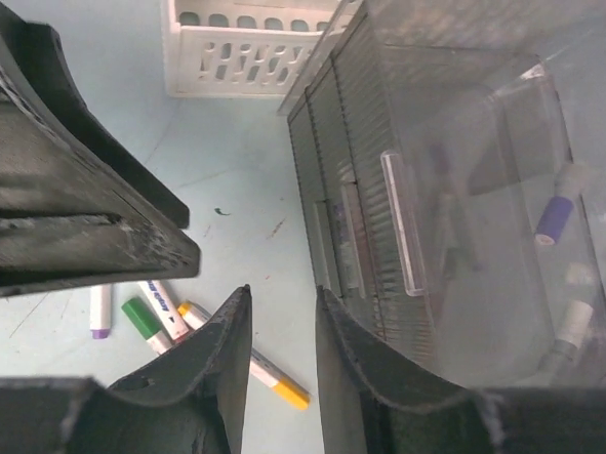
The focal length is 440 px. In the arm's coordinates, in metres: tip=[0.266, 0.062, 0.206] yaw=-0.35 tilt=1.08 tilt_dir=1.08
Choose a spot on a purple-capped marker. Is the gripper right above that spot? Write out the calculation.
Purple-capped marker: at (557, 212)
Going straight down, the gripper lands at: (216, 309)
Gap right in the image: about 0.203 m
Gap up in the image: about 0.061 m
Image right, in the arm's axes = (cos(yaw), sin(yaw)) = (cos(-0.35), sin(-0.35)) = (0.939, -0.343)
Image up, in the arm's axes = (-sin(yaw), cos(yaw)) = (0.343, 0.939)
Move = gap right * image right + gap up * image up = 0.203 * (0.939, -0.343) + 0.061 * (0.343, 0.939) = (0.212, -0.012) m
Target = tip + move = (0.266, 0.062) + (0.212, -0.012) = (0.478, 0.050) m
Length of the move = sqrt(0.212^2 + (-0.012)^2) = 0.212 m
Lined up (within 0.02 m)? 0.212 >= 0.02, so no
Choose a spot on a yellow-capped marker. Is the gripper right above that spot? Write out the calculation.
Yellow-capped marker: at (267, 373)
Going straight down, the gripper lands at: (216, 309)
Gap right in the image: about 0.039 m
Gap up in the image: about -0.048 m
Image right, in the arm's axes = (cos(yaw), sin(yaw)) = (cos(-0.35), sin(-0.35)) = (0.939, -0.343)
Image up, in the arm's axes = (-sin(yaw), cos(yaw)) = (0.343, 0.939)
Move = gap right * image right + gap up * image up = 0.039 * (0.939, -0.343) + (-0.048) * (0.343, 0.939) = (0.020, -0.058) m
Target = tip + move = (0.266, 0.062) + (0.020, -0.058) = (0.286, 0.004) m
Length of the move = sqrt(0.020^2 + (-0.058)^2) = 0.061 m
Lined up (within 0.02 m)? 0.061 >= 0.02, so no
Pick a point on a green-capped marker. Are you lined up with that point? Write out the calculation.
Green-capped marker: at (144, 318)
Going straight down, the gripper lands at: (216, 309)
Gap right in the image: about -0.052 m
Gap up in the image: about -0.007 m
Image right, in the arm's axes = (cos(yaw), sin(yaw)) = (cos(-0.35), sin(-0.35)) = (0.939, -0.343)
Image up, in the arm's axes = (-sin(yaw), cos(yaw)) = (0.343, 0.939)
Move = gap right * image right + gap up * image up = -0.052 * (0.939, -0.343) + (-0.007) * (0.343, 0.939) = (-0.051, 0.011) m
Target = tip + move = (0.266, 0.062) + (-0.051, 0.011) = (0.215, 0.073) m
Length of the move = sqrt((-0.051)^2 + 0.011^2) = 0.052 m
Lined up (within 0.02 m)? 0.052 >= 0.02, so no
